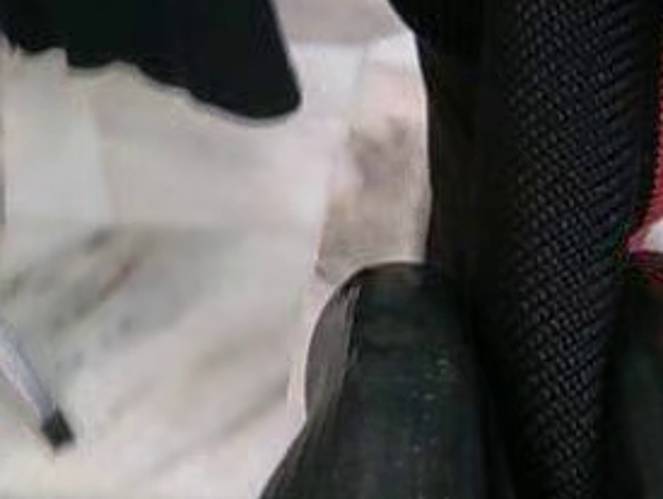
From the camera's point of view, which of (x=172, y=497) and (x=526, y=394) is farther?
(x=172, y=497)

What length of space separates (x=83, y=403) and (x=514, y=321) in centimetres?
90.8

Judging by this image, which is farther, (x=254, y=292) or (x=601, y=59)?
(x=254, y=292)

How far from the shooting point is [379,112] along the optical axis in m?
1.130

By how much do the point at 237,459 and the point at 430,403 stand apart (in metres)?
0.843

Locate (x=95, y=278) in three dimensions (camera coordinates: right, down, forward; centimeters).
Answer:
(-23.4, 2.9, 102.0)

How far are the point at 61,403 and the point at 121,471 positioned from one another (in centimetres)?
9.6

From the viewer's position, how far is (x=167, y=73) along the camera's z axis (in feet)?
3.146

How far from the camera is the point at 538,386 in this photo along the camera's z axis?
6.8 cm

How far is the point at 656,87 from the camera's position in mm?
73

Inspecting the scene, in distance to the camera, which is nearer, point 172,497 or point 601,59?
point 601,59

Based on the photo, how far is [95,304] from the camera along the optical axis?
1001 millimetres

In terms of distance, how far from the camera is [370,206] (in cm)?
104.1

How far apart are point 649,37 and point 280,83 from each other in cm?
79.5

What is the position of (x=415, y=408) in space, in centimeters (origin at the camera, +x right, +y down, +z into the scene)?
(0.6, 1.0, 6.2)

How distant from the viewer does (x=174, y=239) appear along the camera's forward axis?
1.040 m

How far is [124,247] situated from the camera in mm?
1042

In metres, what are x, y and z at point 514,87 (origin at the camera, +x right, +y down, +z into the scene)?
(0.014, -0.012, 0.072)

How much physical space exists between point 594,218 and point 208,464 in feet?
2.774

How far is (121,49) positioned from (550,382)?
36.93 inches

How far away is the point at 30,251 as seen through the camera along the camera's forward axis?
1.051 metres
